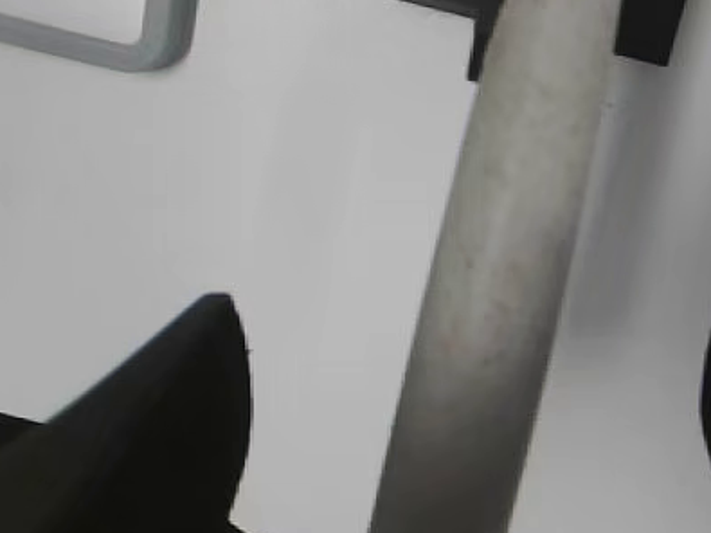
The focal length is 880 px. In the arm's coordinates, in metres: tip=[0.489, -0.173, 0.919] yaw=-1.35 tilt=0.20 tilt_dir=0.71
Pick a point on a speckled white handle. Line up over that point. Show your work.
Speckled white handle: pixel (521, 213)
Going straight down, the gripper lands at: (478, 362)
Error right in the picture ~ 0.006 m
Error up in the picture ~ 0.024 m
Picture right, in the arm's axes = (cos(yaw), sin(yaw)) = (cos(-1.35), sin(-1.35)) = (0.219, -0.976)
Picture up, in the arm's axes = (-sin(yaw), cos(yaw)) = (0.976, 0.219)
Move = error right * picture right + error up * picture up = 0.006 * (0.219, -0.976) + 0.024 * (0.976, 0.219) = (0.025, -0.001) m
Goal = tip + move = (0.489, -0.173) + (0.025, -0.001) = (0.514, -0.174) m
Length of the move = sqrt(0.025**2 + (-0.001)**2) = 0.025 m
Lined up already (within 0.02 m)? 0.025 >= 0.02, so no
